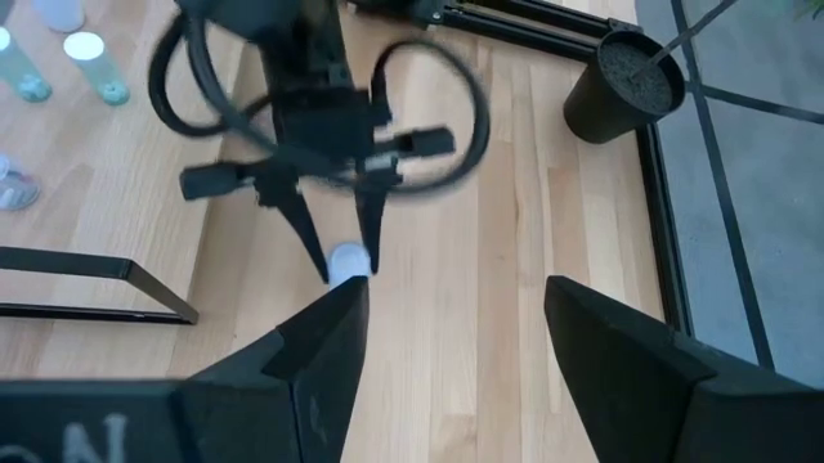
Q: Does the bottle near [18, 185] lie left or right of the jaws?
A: left
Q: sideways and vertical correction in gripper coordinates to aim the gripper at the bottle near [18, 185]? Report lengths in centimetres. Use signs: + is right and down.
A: [-31.2, 2.2]
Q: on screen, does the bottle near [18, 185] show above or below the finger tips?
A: above
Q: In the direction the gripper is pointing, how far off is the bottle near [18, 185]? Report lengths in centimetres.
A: 20.5
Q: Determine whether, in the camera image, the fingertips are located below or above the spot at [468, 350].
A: above
